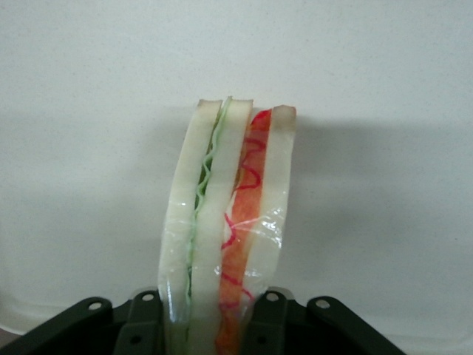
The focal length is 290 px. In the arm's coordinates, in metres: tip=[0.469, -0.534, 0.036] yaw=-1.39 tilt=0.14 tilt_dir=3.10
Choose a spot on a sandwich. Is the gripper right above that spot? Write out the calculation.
Sandwich: at (225, 230)
Where the gripper would land: (221, 243)
Error right in the image ≈ 0.009 m
Error up in the image ≈ 0.048 m
Image right, in the arm's axes = (cos(yaw), sin(yaw)) = (cos(-1.39), sin(-1.39)) = (0.180, -0.984)
Image up, in the arm's axes = (-sin(yaw), cos(yaw)) = (0.984, 0.180)
Move = error right × image right + error up × image up = 0.009 × (0.180, -0.984) + 0.048 × (0.984, 0.180) = (0.049, 0.000) m
Target = tip + move = (0.469, -0.534) + (0.049, 0.000) = (0.518, -0.534) m
Length of the move = √(0.049² + 0.000²) = 0.049 m
Lined up (within 0.02 m)? 0.049 ≥ 0.02, so no
